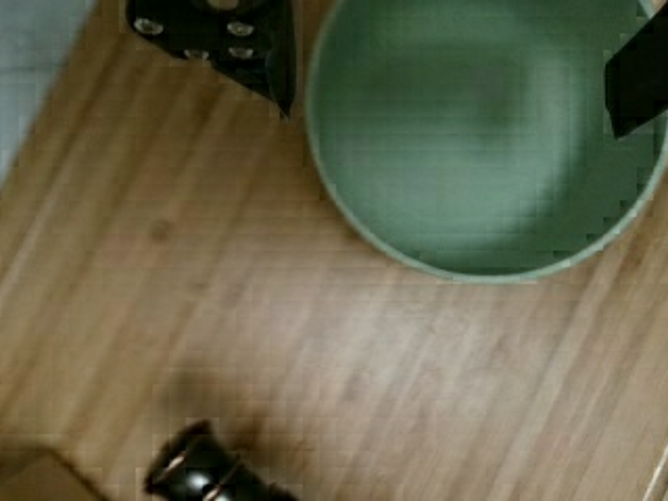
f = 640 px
| the spot at pixel (x=539, y=335) depth value | 0.251 m |
| distance from the spot at pixel (x=614, y=422) to the spot at pixel (x=84, y=130) | 0.233 m |
| green bowl in frame | true |
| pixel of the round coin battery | round coin battery not found |
